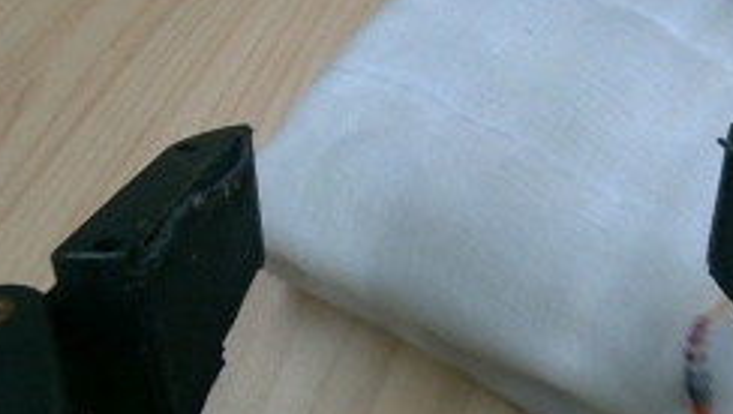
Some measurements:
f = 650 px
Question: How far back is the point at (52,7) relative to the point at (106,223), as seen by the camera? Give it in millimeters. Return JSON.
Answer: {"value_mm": 142}

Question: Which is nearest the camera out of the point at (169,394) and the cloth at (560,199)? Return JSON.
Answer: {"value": "point at (169,394)"}

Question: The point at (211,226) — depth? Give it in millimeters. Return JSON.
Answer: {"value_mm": 88}

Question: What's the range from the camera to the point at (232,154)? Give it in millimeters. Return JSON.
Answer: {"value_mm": 97}

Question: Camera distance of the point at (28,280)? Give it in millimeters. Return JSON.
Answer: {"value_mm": 174}

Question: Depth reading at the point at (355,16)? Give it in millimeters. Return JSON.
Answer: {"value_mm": 194}

